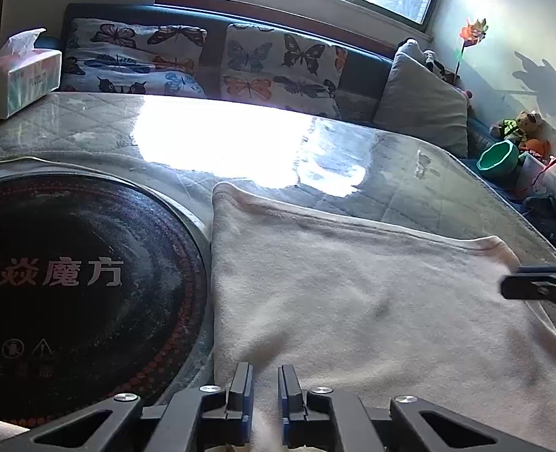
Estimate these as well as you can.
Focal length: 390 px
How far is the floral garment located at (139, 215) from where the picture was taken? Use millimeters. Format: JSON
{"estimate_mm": null}
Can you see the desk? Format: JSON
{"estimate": true}
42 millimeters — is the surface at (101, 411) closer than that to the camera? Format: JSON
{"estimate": false}
